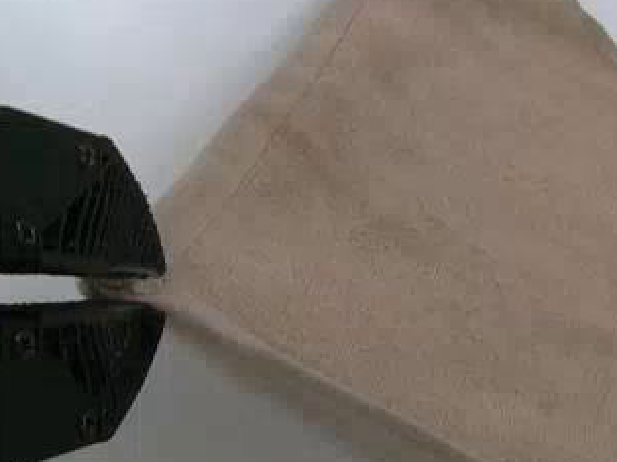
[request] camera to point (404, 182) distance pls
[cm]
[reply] 33.4 centimetres or so.
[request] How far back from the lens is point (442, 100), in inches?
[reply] It's about 14.2 inches away.
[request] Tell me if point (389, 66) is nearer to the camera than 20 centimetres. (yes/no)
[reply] no
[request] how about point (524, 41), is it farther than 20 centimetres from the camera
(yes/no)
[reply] yes
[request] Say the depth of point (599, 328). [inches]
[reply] It's roughly 13.6 inches from the lens.
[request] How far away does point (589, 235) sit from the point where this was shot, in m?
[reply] Around 0.367 metres.
